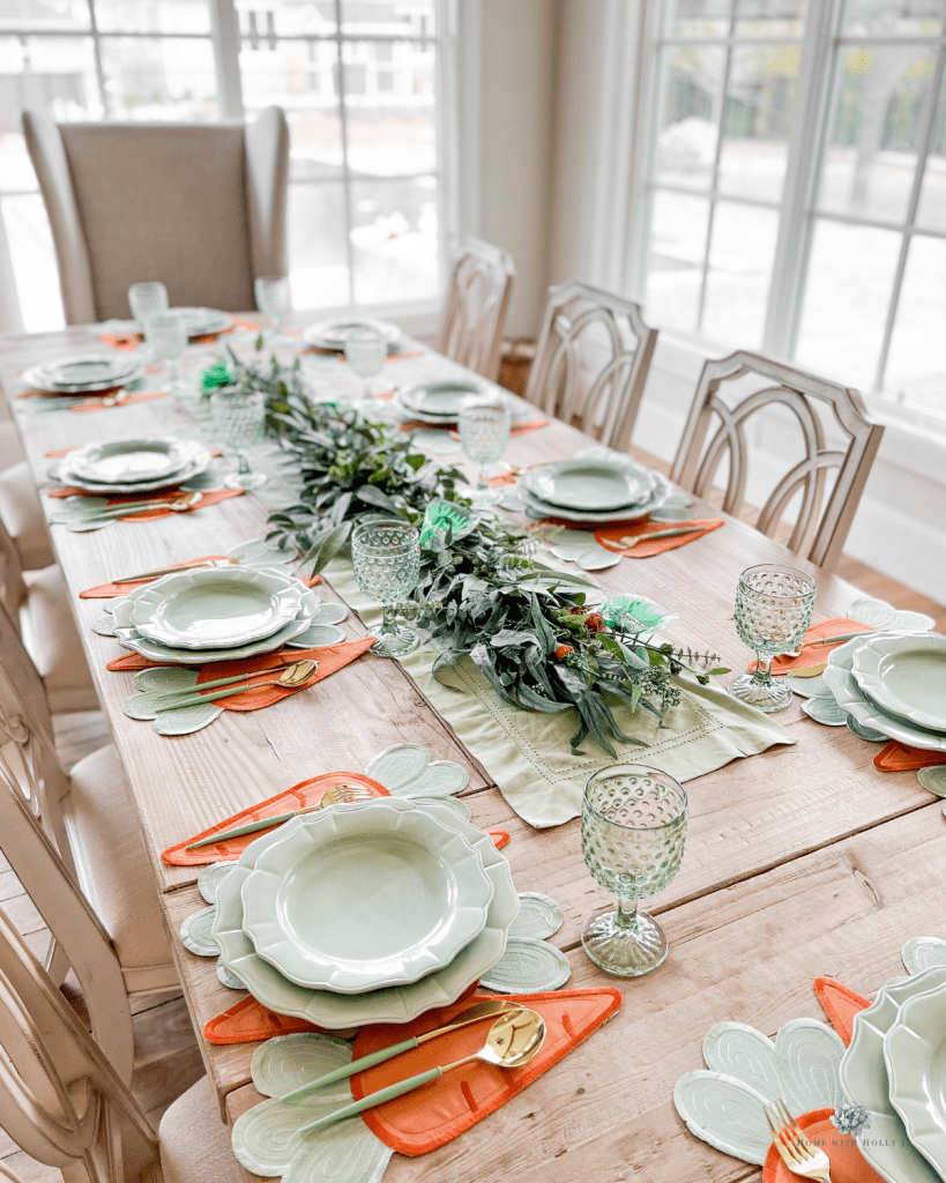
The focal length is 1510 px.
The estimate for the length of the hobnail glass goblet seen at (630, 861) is 0.2 m.
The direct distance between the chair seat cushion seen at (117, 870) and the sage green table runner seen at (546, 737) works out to 0.6 m.
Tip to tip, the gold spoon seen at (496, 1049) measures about 0.2 m.
